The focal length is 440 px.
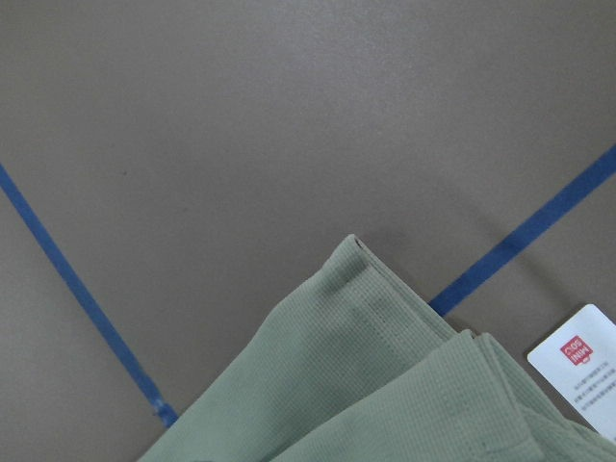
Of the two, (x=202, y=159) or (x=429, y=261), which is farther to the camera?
(x=202, y=159)

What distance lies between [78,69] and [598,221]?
1.057 ft

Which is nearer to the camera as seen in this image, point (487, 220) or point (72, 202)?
point (487, 220)

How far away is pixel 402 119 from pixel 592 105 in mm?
91

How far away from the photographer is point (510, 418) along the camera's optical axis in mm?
181

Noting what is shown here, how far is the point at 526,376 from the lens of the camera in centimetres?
20.1

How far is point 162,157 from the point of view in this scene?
0.277 m

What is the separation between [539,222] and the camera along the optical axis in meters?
0.217

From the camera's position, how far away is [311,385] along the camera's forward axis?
0.238 metres

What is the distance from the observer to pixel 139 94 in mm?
284

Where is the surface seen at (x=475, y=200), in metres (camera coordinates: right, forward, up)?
(0.084, 0.225, 0.015)

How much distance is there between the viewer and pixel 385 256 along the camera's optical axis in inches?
9.21

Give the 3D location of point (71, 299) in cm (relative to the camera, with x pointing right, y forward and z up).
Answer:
(-15.3, 28.7, -4.5)

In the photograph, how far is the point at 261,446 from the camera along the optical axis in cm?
24.3

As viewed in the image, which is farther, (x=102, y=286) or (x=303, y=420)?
(x=102, y=286)

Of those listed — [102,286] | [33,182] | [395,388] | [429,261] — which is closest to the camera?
[395,388]

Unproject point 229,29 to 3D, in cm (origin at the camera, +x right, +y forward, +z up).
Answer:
(-4.8, 27.1, 12.2)

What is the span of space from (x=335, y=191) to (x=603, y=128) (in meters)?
0.134

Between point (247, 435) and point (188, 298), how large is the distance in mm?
84

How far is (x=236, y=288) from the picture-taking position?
0.257 m

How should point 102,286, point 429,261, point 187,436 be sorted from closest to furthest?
point 429,261 → point 187,436 → point 102,286

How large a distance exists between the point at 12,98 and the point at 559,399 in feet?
1.256
